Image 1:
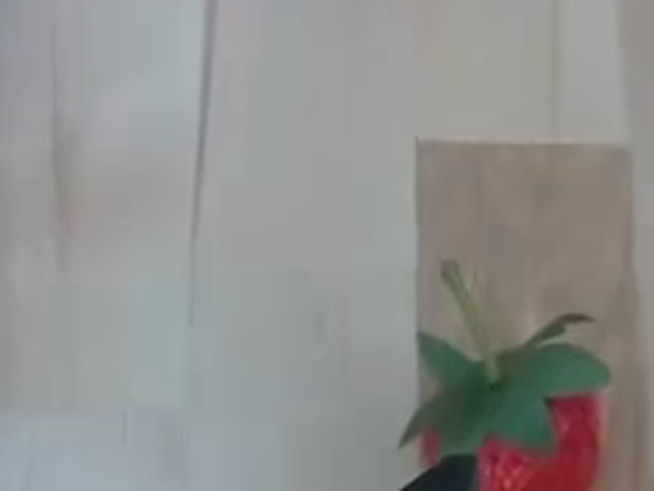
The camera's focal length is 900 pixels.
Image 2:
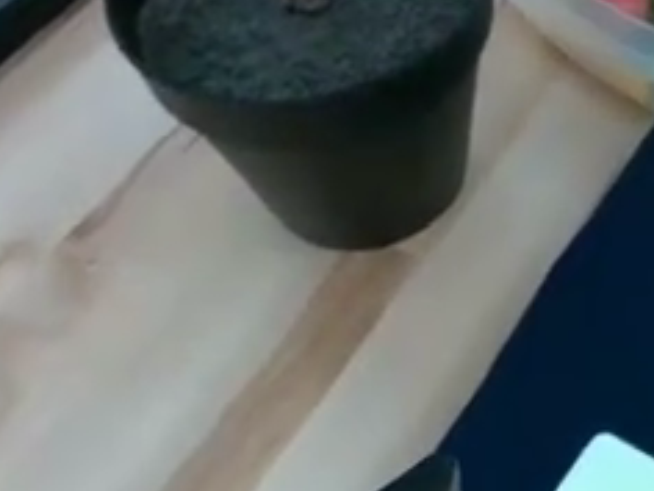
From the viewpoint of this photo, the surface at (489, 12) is 28.3 cm away.
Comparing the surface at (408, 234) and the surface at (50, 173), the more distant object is the surface at (50, 173).
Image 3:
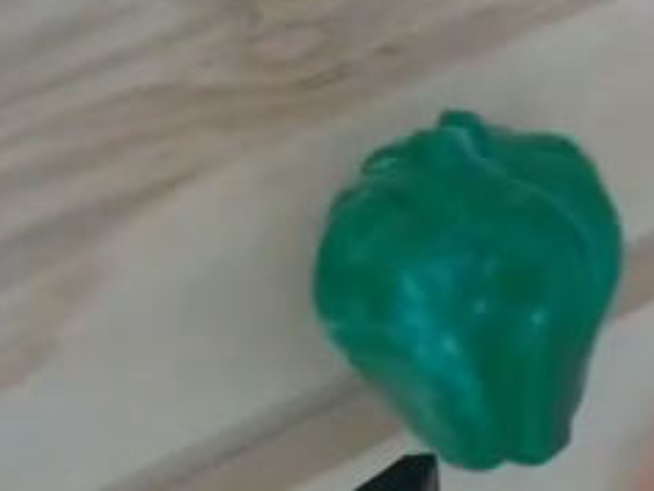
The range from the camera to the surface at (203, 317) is 16.9 cm.
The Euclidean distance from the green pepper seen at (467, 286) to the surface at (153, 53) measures 6.8 cm.
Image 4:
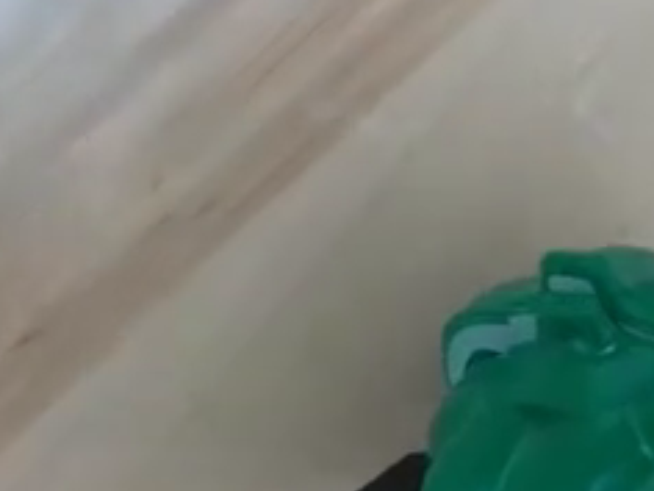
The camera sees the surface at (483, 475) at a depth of 8.1 cm.
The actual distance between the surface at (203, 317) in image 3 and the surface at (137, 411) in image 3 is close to 2.1 cm.
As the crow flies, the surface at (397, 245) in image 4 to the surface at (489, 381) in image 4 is 2.6 cm.
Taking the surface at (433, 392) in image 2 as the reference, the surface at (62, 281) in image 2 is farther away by 6.7 cm.
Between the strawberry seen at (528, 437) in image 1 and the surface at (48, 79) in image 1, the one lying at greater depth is the surface at (48, 79) in image 1.
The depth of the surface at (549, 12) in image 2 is 35.4 cm.
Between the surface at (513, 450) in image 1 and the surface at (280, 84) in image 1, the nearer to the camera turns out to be the surface at (513, 450) in image 1.
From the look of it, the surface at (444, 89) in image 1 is 19.8 cm from the camera.
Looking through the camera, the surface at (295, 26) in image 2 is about 30.5 cm away.
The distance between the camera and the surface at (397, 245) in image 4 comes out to 11.1 cm.
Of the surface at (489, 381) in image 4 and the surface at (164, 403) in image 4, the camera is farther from the surface at (164, 403) in image 4.
